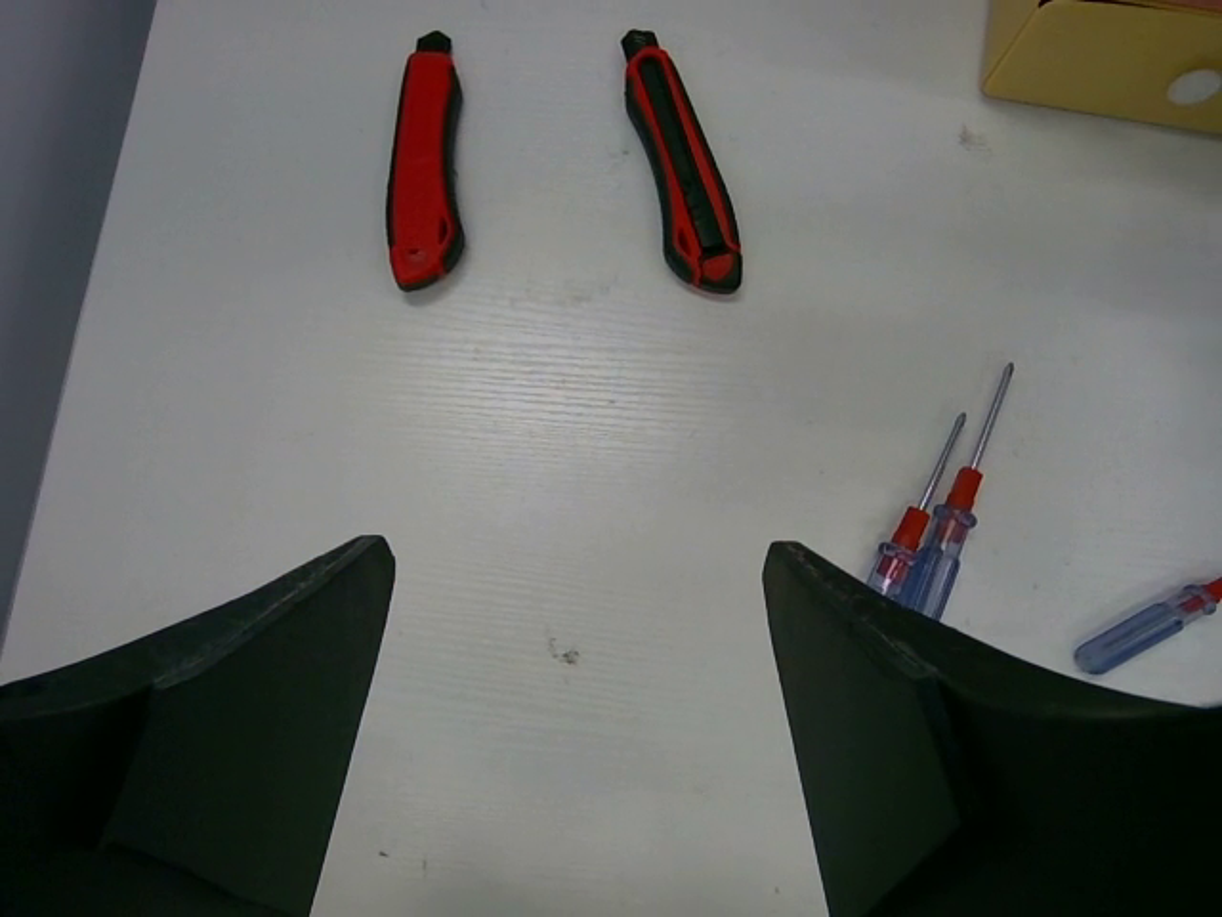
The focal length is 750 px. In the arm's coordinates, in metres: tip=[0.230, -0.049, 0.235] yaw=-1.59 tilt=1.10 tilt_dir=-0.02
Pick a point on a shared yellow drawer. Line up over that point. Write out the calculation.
Shared yellow drawer: pixel (1138, 62)
Where the gripper would land: (591, 604)
Error right in the picture: about 0.270 m
Error up in the picture: about 0.263 m
Picture right, in the arm's axes = (cos(yaw), sin(yaw)) = (cos(-1.59), sin(-1.59)) = (-0.019, -1.000)
Picture up, in the arm's axes = (-sin(yaw), cos(yaw)) = (1.000, -0.019)
Move = error right * picture right + error up * picture up = 0.270 * (-0.019, -1.000) + 0.263 * (1.000, -0.019) = (0.258, -0.275) m
Goal = tip + move = (0.230, -0.049) + (0.258, -0.275) = (0.488, -0.324) m
Distance to move = sqrt(0.258^2 + (-0.275)^2) = 0.377 m
Lined up before moving (within 0.02 m)? 0.377 >= 0.02, so no
